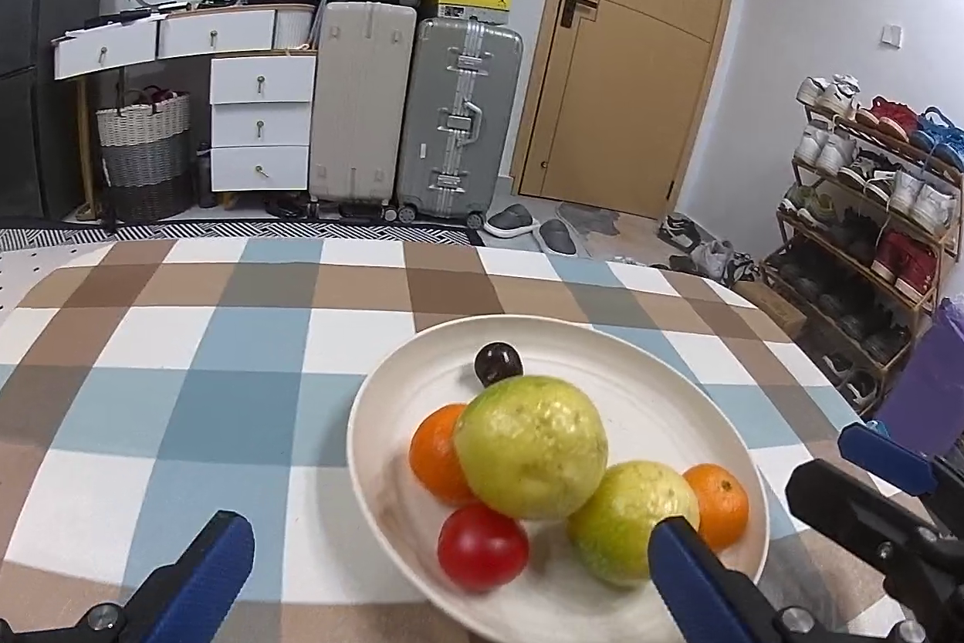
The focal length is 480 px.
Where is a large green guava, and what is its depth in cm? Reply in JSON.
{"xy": [529, 448], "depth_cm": 14.2}
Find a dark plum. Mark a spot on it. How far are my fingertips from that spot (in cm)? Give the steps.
Where the fingertips would meet: pixel (450, 504), depth ~ 13.1 cm
Dark plum: pixel (498, 363), depth ~ 24.0 cm
Forward = object depth - fingertip depth = 24.0 - 13.1 = 10.9 cm
Right of the fingertips ~ 2.4 cm
Down from the fingertips ~ -4.4 cm
Distance = sqrt(forward**2 + right**2 + down**2) = sqrt(10.9**2 + 2.4**2 + (-4.4)**2) = 12.0 cm
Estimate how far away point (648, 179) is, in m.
2.45
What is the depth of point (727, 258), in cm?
182.7
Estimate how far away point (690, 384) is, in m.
0.25
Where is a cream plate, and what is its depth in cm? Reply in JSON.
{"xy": [618, 374], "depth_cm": 27.1}
